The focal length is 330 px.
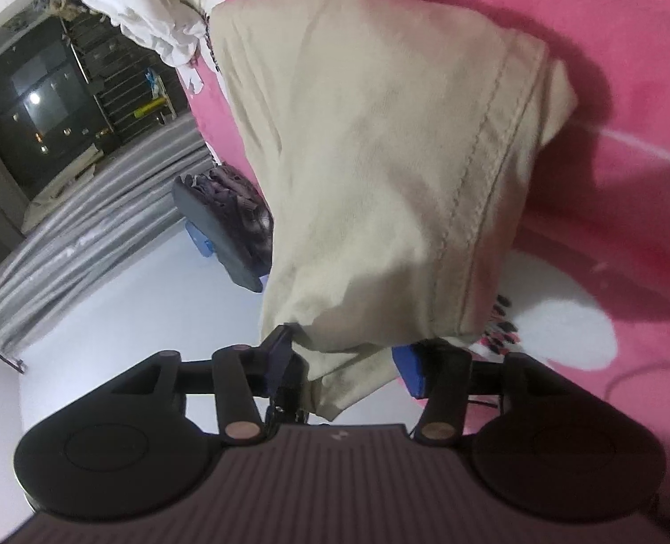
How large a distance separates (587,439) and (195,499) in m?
0.073

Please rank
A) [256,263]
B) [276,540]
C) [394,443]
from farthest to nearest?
[256,263] → [394,443] → [276,540]

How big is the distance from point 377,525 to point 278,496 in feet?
0.053

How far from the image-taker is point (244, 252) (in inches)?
25.28

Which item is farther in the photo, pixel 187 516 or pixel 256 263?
pixel 256 263

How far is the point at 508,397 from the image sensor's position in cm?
6.6

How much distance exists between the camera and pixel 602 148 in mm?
86

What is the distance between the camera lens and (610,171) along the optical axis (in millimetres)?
88

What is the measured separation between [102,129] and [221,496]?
11.526 ft

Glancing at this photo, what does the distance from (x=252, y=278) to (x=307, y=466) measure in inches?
25.88

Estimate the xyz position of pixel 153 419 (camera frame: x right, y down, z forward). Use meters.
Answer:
(-0.037, 0.030, 0.055)

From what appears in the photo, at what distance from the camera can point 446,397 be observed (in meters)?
0.072

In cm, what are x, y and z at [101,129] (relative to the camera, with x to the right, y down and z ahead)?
(-224.8, -135.9, 236.5)

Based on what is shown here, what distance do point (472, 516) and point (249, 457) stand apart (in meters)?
0.039

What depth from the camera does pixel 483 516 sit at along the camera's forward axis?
0.036 metres

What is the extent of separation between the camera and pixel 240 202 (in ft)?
2.299

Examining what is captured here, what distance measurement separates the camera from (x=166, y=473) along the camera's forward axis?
4.3 centimetres

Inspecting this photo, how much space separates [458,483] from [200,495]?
4.1 cm

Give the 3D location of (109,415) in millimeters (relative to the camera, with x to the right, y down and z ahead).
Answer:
(-48, 30, 53)

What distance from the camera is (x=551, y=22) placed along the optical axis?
0.234 feet

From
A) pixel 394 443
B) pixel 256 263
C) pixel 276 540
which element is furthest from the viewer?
pixel 256 263

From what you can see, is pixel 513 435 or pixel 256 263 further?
pixel 256 263
